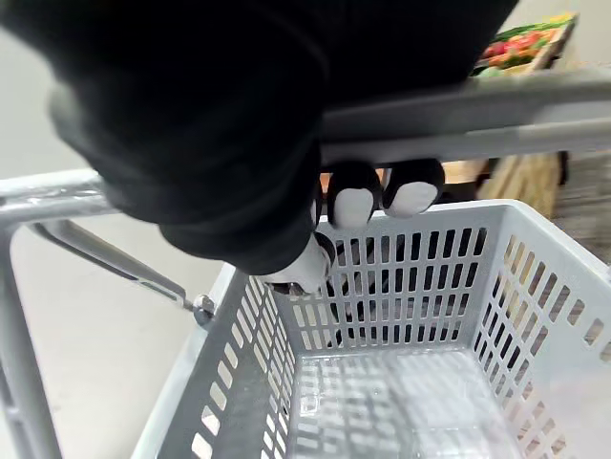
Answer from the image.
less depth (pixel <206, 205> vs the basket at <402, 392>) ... Pixel <206, 205>.
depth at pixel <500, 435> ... 28.7 cm.
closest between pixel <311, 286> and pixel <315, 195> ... Pixel <315, 195>.
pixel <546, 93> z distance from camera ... 8.2 cm.
